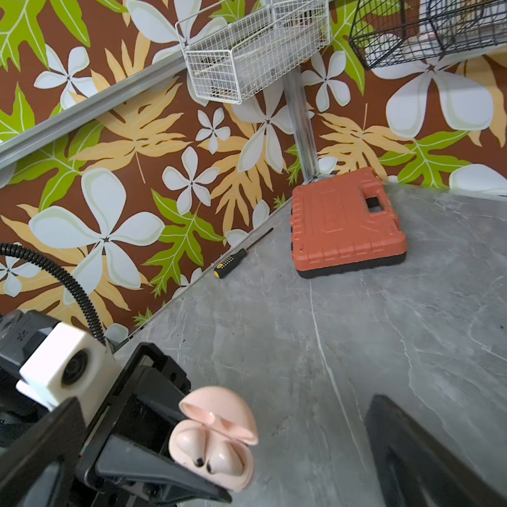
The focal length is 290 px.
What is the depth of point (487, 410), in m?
0.323
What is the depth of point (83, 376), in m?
0.167
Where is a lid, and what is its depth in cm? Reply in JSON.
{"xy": [211, 406], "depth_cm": 16.1}
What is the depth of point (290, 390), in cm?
42.5
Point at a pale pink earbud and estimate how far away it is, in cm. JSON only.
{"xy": [223, 459], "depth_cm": 15.0}
